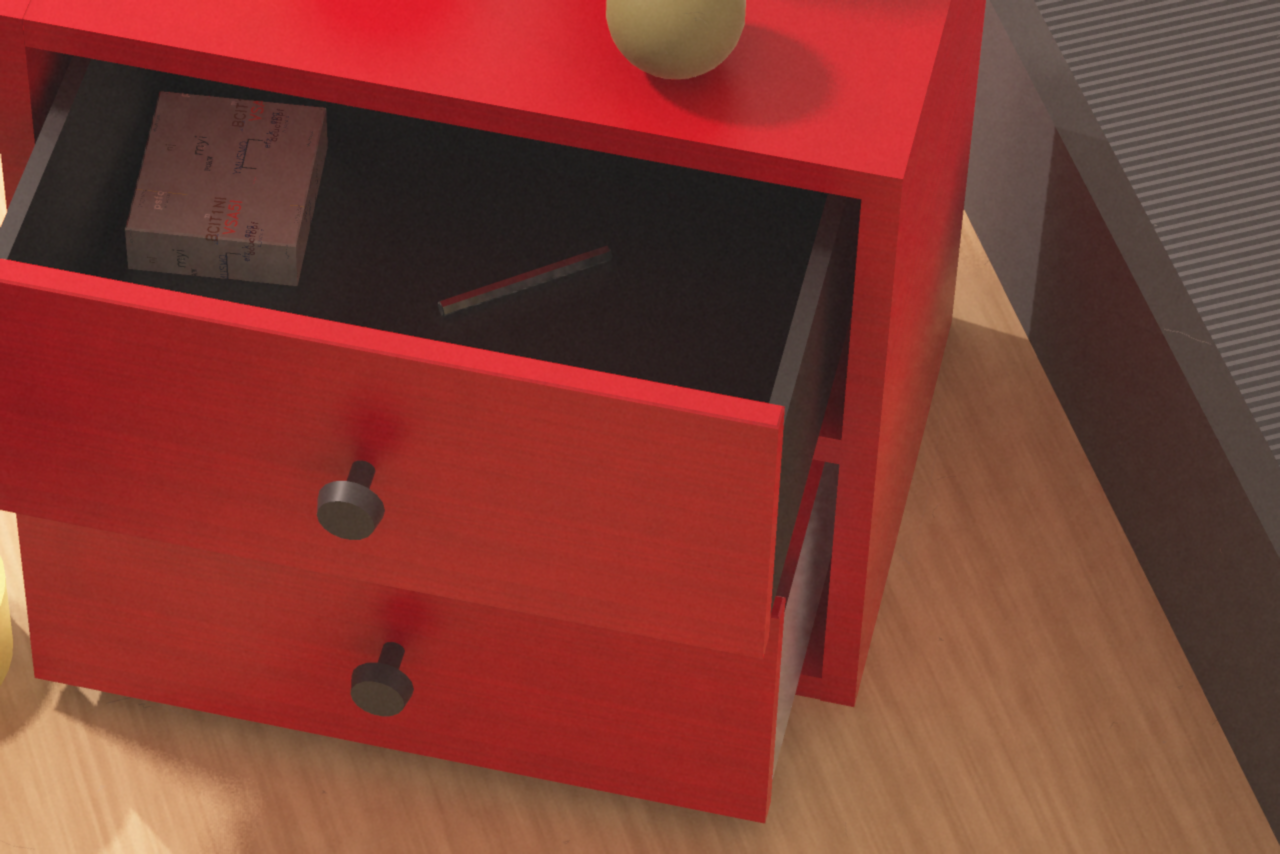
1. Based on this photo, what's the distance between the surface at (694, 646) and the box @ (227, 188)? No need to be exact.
approximately 0.3 m
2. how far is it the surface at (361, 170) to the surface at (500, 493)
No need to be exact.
approximately 0.3 m
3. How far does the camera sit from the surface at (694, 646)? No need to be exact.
approximately 2.1 m
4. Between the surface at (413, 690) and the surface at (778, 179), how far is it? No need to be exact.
approximately 0.3 m
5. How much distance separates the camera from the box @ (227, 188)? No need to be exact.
approximately 2.2 m
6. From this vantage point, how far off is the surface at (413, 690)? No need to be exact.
approximately 2.2 m
